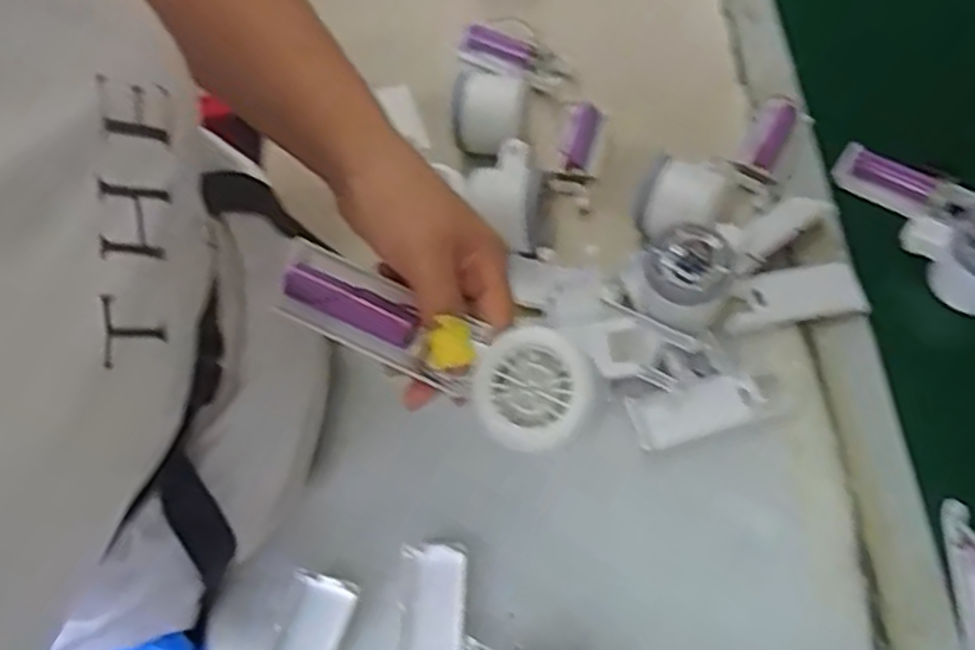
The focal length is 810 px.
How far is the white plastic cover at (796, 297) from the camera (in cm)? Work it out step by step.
Edges: (723, 327), (868, 303)
Actual span: about 10.4 cm
Apparent span = sqrt((868 - 723)^2 + (327 - 303)^2) = 147 px
Depth = focal length * actual span / apparent span = 810 * 10.4 / 147 = 57.3 cm
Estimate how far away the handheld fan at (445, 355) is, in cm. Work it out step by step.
Edges: (286, 268), (591, 419)
Actual span: about 16.4 cm
Apparent span = sqrt((591 - 286)^2 + (419 - 268)^2) = 340 px
Depth = focal length * actual span / apparent span = 810 * 16.4 / 340 = 39.1 cm
